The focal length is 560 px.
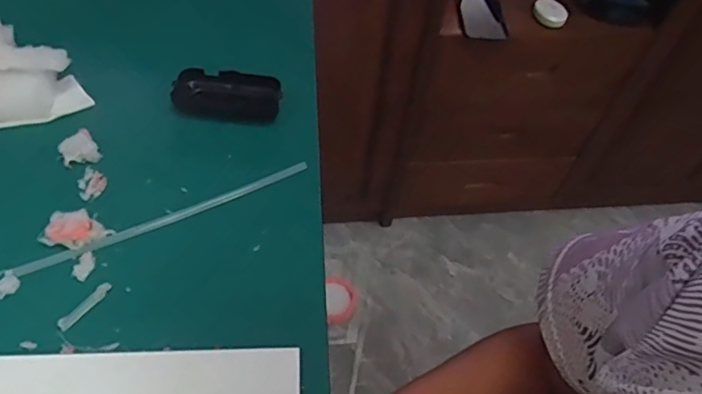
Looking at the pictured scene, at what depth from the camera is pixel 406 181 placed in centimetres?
132.6

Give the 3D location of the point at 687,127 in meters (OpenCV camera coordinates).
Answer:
(0.802, -0.166, 1.341)

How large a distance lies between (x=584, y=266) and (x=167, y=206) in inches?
14.44

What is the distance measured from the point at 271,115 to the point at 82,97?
20.0cm

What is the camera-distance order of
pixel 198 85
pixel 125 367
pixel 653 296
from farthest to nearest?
pixel 198 85 → pixel 125 367 → pixel 653 296

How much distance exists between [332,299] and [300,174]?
0.766 meters

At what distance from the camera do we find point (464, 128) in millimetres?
1177

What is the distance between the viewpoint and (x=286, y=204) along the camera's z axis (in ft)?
1.746

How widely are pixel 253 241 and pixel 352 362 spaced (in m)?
0.776

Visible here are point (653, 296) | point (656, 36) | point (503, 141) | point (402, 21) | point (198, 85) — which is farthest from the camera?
point (503, 141)

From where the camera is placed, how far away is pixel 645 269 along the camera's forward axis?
0.314 metres

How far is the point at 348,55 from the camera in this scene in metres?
1.022

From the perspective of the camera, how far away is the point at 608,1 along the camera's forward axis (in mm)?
1012

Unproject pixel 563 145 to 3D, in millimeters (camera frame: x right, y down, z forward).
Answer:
(492, -119, 1306)

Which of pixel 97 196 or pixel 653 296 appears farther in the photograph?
pixel 97 196

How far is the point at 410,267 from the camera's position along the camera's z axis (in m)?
1.367

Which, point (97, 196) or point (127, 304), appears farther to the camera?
point (97, 196)

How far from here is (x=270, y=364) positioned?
1.445 ft

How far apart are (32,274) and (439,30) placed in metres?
0.727

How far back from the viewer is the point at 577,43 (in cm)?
103.1

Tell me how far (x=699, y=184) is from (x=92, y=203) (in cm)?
150.8

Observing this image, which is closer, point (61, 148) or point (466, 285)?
point (61, 148)

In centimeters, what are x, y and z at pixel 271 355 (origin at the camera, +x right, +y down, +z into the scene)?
(-6.3, 12.5, 44.5)
